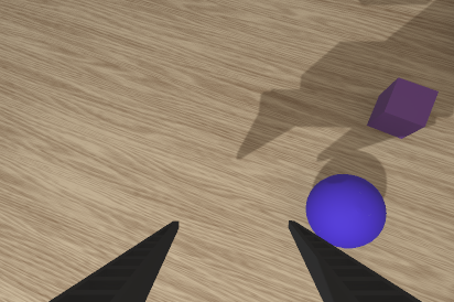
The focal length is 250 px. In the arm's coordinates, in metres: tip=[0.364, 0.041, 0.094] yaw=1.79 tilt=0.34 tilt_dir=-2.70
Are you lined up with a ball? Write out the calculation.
Ball: pixel (346, 211)
Spot straight below the gripper: (240, 220)
Error right in the image ≈ 0.075 m
Error up in the image ≈ 0.008 m
Image right, in the arm's axes = (cos(yaw), sin(yaw)) = (cos(1.79), sin(1.79)) = (-0.217, 0.976)
Image up, in the arm's axes = (-sin(yaw), cos(yaw)) = (-0.976, -0.217)
Move = error right × image right + error up × image up = 0.075 × (-0.217, 0.976) + 0.008 × (-0.976, -0.217) = (-0.024, 0.071) m
New position = tip + move = (0.364, 0.041) + (-0.024, 0.071) = (0.340, 0.112) m
Length of the move = √((-0.024)² + 0.071²) = 0.075 m
Lined up (within 0.02 m)? 0.075 ≥ 0.02, so no
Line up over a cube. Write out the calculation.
Cube: pixel (402, 108)
Spot straight below the gripper: (240, 220)
Error right in the image ≈ 0.133 m
Error up in the image ≈ 0.089 m
Image right, in the arm's axes = (cos(yaw), sin(yaw)) = (cos(1.79), sin(1.79)) = (-0.217, 0.976)
Image up, in the arm's axes = (-sin(yaw), cos(yaw)) = (-0.976, -0.217)
Move = error right × image right + error up × image up = 0.133 × (-0.217, 0.976) + 0.089 × (-0.976, -0.217) = (-0.116, 0.110) m
New position = tip + move = (0.364, 0.041) + (-0.116, 0.110) = (0.248, 0.151) m
Length of the move = √((-0.116)² + 0.110²) = 0.160 m
Lined up to begin with (within 0.02 m)? 0.160 ≥ 0.02, so no
